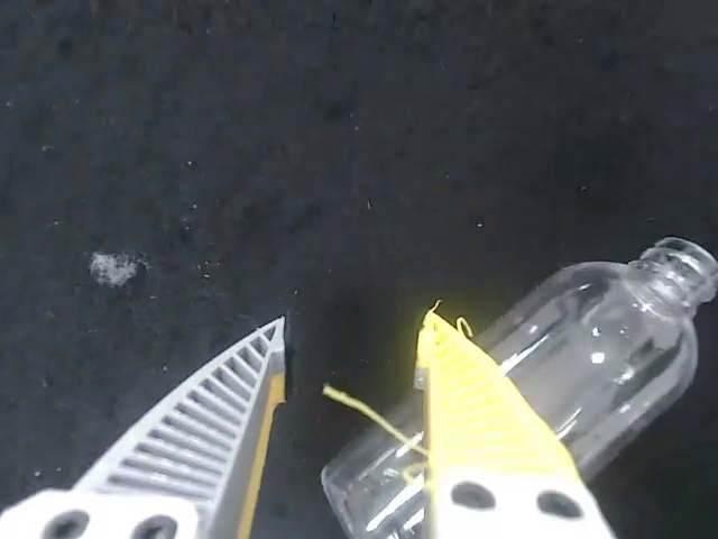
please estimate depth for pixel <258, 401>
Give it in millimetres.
Pixel <258, 401> sits about 102 mm away.

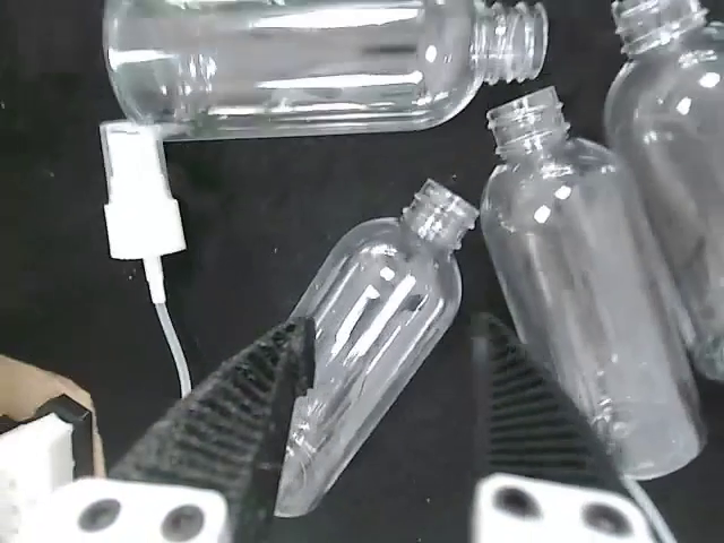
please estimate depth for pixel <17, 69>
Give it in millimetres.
Pixel <17, 69> sits about 172 mm away.

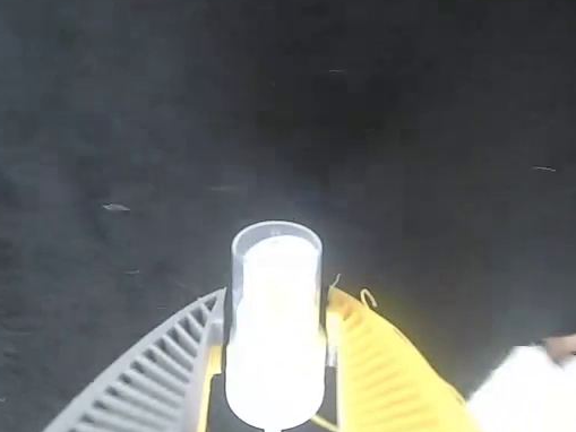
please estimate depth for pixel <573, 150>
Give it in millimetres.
Pixel <573, 150> sits about 178 mm away.

